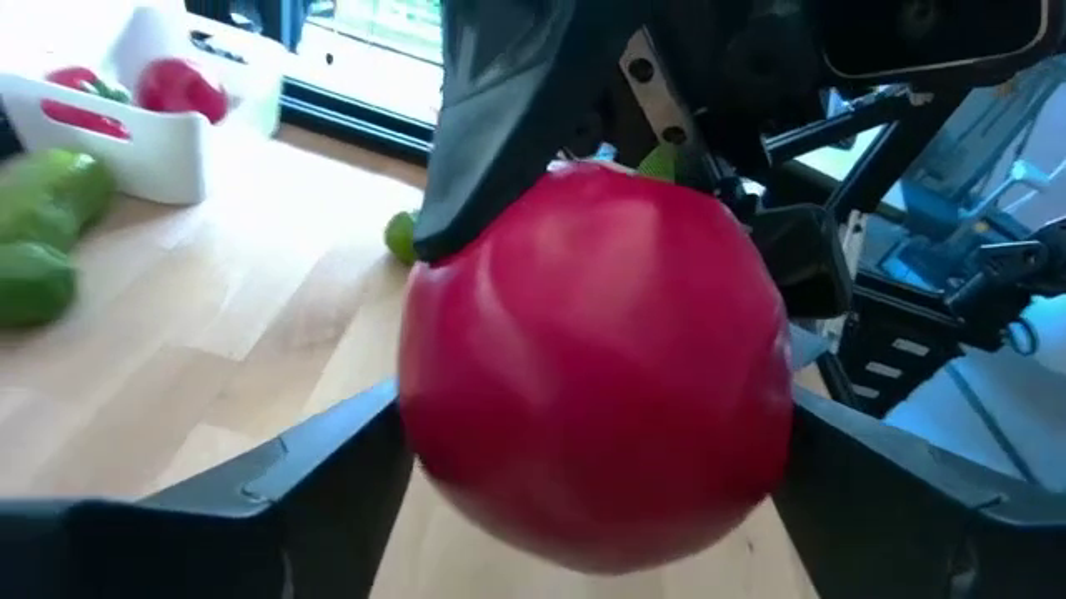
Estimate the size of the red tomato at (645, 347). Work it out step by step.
Real size ≈ 6.4 cm
Opposite edges: (442, 490), (761, 266)
Size in pixels = sqrt((761 - 442)^2 + (490 - 266)^2) = 390 px
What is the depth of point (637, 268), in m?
0.080
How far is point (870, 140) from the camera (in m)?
0.529
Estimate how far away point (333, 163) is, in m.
0.538
